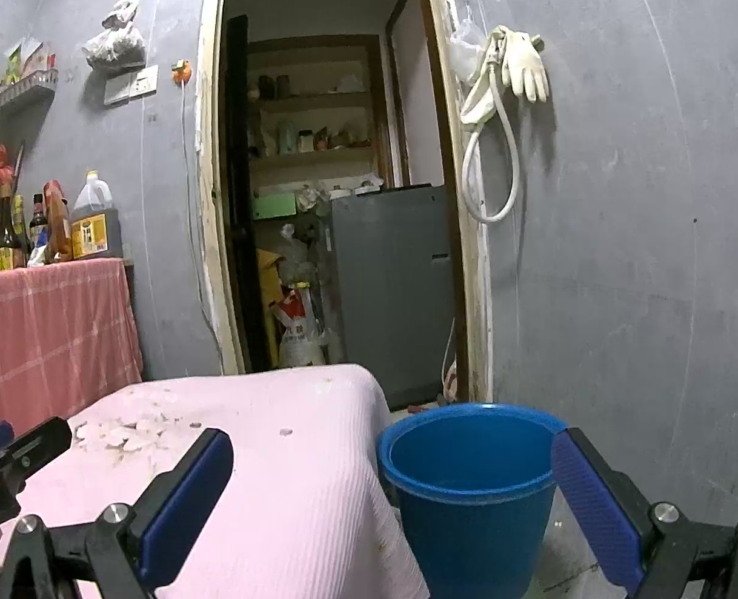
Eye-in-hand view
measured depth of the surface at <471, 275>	41.3 inches
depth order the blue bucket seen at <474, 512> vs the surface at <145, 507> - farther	the blue bucket seen at <474, 512>
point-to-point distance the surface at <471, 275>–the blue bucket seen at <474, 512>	31.2 inches
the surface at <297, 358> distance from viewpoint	73.2 inches
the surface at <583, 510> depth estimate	2.9 inches
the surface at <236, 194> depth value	66.9 inches
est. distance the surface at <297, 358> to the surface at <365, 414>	58.7 inches
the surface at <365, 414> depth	16.6 inches
